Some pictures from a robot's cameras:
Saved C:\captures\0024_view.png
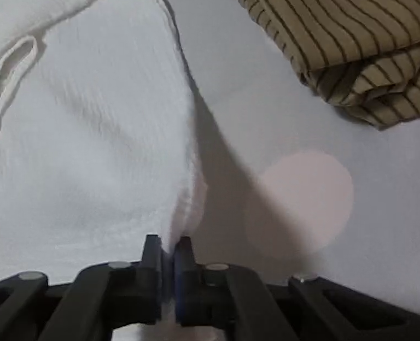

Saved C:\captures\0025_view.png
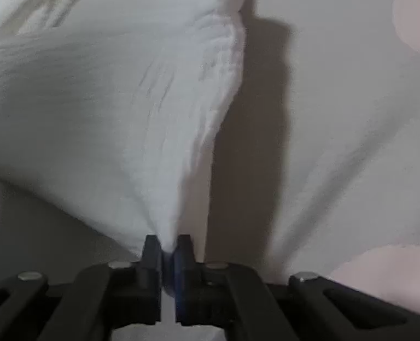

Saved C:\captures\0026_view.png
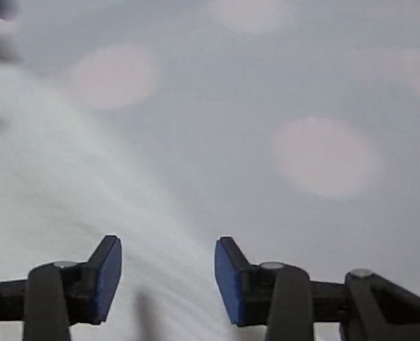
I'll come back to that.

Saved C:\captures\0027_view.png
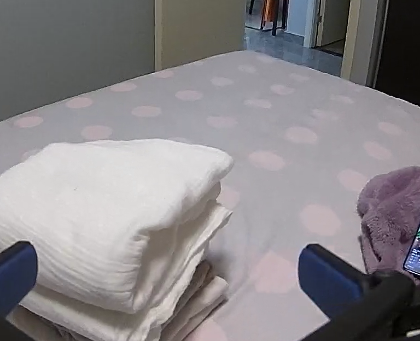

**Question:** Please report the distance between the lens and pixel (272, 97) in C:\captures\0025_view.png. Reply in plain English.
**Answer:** Looking through the camera, pixel (272, 97) in C:\captures\0025_view.png is about 208 millimeters away.

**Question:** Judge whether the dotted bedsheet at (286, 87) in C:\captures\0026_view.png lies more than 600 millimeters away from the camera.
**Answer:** no

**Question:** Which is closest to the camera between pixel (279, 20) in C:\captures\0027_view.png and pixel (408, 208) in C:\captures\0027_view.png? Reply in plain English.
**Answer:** Between pixel (279, 20) in C:\captures\0027_view.png and pixel (408, 208) in C:\captures\0027_view.png, the one that comes first in depth is pixel (408, 208) in C:\captures\0027_view.png.

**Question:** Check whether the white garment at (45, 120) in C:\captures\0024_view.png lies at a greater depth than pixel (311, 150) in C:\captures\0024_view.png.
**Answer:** yes

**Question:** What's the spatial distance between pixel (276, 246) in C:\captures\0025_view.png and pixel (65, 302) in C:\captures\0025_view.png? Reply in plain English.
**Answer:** Pixel (276, 246) in C:\captures\0025_view.png and pixel (65, 302) in C:\captures\0025_view.png sit about 132 millimeters from each other.

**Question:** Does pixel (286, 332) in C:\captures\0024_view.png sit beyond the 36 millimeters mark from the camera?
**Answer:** yes

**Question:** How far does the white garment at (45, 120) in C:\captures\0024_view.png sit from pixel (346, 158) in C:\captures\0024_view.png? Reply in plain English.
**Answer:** The actual distance between pixel (346, 158) in C:\captures\0024_view.png and the white garment at (45, 120) in C:\captures\0024_view.png is close to 258 millimeters.

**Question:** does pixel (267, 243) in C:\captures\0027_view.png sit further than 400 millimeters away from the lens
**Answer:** yes

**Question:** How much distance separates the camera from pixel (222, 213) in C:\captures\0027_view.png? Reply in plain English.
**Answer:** From the lens, pixel (222, 213) in C:\captures\0027_view.png is about 453 millimeters away.

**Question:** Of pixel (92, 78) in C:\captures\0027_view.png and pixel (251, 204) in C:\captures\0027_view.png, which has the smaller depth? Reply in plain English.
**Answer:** Comparing how far pixel (92, 78) in C:\captures\0027_view.png and pixel (251, 204) in C:\captures\0027_view.png are from the camera, the nearer is pixel (251, 204) in C:\captures\0027_view.png.

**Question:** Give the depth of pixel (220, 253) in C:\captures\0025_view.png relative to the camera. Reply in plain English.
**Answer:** The camera sees pixel (220, 253) in C:\captures\0025_view.png at a depth of 206 millimeters.

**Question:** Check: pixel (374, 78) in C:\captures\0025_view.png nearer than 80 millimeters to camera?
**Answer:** no

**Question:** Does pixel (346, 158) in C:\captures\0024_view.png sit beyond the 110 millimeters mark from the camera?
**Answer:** yes

